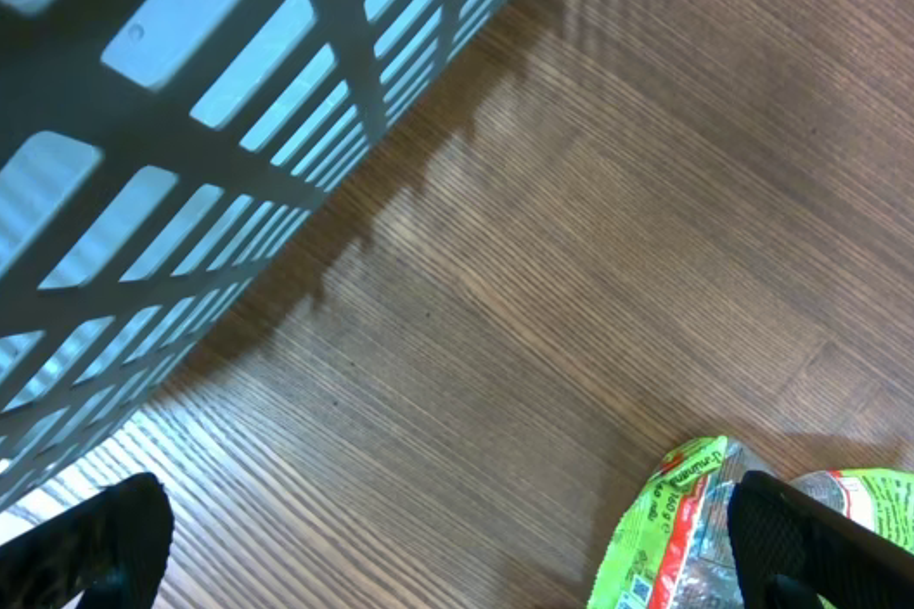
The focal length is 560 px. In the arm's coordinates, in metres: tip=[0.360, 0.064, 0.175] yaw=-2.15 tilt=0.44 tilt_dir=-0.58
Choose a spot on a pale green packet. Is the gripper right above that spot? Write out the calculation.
Pale green packet: at (665, 573)
Going straight down, the gripper lands at: (452, 365)
Gap right in the picture: about 0.097 m
Gap up in the picture: about -0.090 m
Picture right, in the arm's axes = (cos(yaw), sin(yaw)) = (cos(-2.15), sin(-2.15)) = (-0.547, -0.837)
Picture up, in the arm's axes = (-sin(yaw), cos(yaw)) = (0.837, -0.547)
Move = gap right * picture right + gap up * picture up = 0.097 * (-0.547, -0.837) + (-0.090) * (0.837, -0.547) = (-0.128, -0.032) m
New position = tip + move = (0.360, 0.064) + (-0.128, -0.032) = (0.232, 0.032) m
Distance to move = sqrt((-0.128)^2 + (-0.032)^2) = 0.132 m
Lined up (within 0.02 m)? 0.132 >= 0.02, so no
